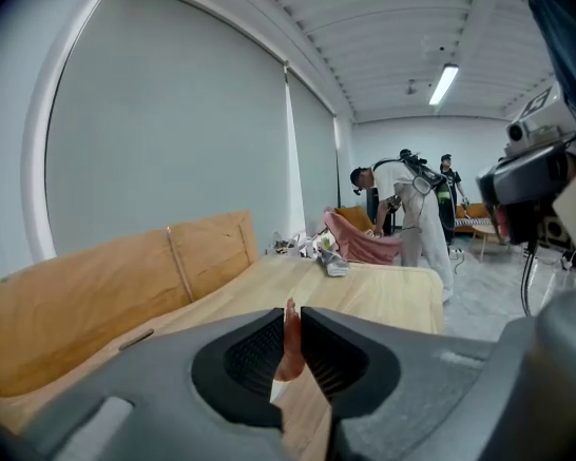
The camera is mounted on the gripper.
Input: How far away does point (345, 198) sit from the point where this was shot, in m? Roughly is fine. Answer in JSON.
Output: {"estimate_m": 3.2}
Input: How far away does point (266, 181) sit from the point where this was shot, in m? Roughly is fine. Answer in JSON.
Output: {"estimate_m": 1.3}
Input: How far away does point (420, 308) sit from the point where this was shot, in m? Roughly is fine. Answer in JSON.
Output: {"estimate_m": 0.3}
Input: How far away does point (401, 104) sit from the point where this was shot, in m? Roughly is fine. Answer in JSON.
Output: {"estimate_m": 2.5}
